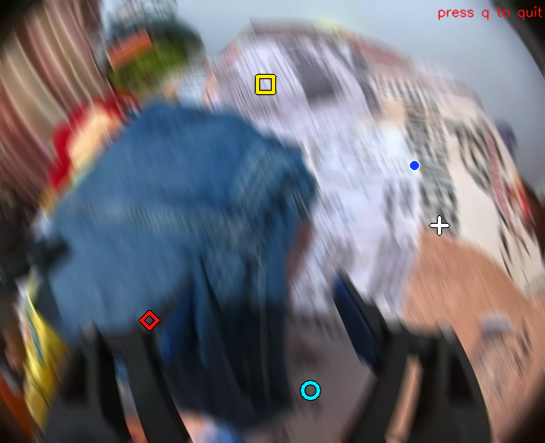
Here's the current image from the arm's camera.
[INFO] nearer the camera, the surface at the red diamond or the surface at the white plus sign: The surface at the red diamond.
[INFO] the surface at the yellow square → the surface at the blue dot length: 26 cm.
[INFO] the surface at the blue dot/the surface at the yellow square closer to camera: The surface at the blue dot.
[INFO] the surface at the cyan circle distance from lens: 10 cm.
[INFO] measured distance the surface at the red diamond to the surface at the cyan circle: 10 cm.
